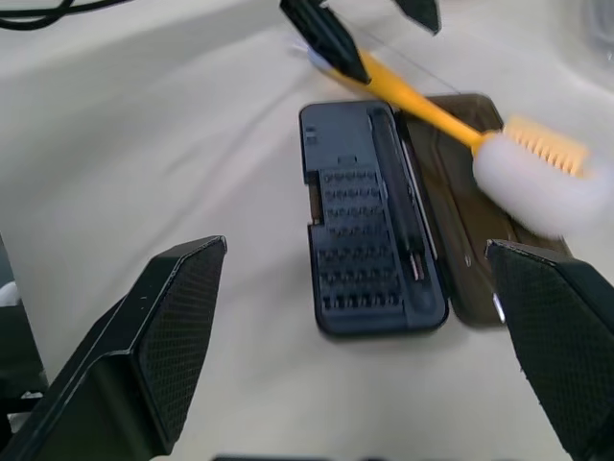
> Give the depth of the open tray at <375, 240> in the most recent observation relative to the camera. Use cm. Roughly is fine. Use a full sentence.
From the look of it, the open tray at <375, 240> in the most recent observation is 25 centimeters from the camera.
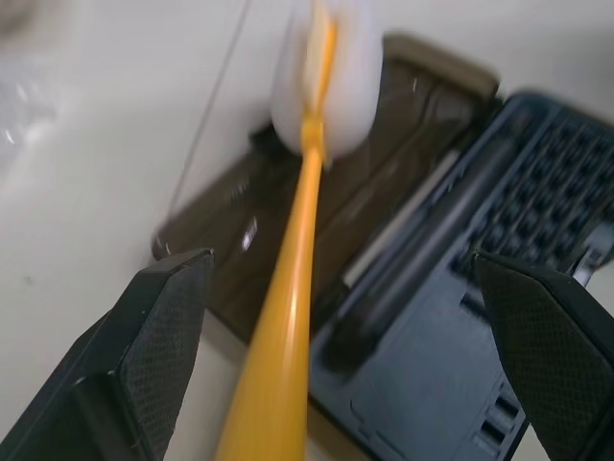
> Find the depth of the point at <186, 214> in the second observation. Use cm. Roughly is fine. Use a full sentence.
The camera's distance to the point at <186, 214> in the second observation comes out to 19 centimeters.
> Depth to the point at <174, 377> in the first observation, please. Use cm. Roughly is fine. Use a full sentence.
The distance from the camera to the point at <174, 377> in the first observation is 7 centimeters.
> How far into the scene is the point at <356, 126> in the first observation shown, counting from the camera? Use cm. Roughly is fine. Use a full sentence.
The camera is separated from the point at <356, 126> in the first observation shown by 31 centimeters.
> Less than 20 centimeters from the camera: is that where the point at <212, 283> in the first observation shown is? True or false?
true
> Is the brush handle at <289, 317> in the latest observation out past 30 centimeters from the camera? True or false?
false
